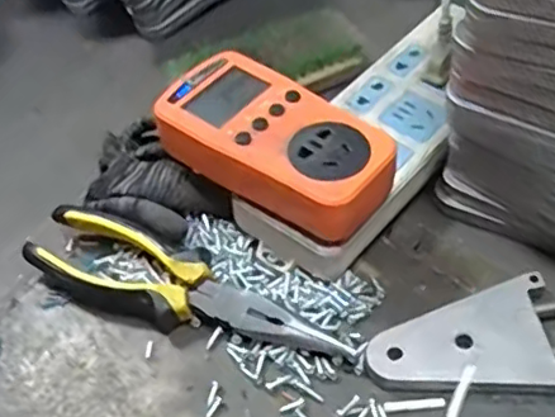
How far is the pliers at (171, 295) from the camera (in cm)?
38.7
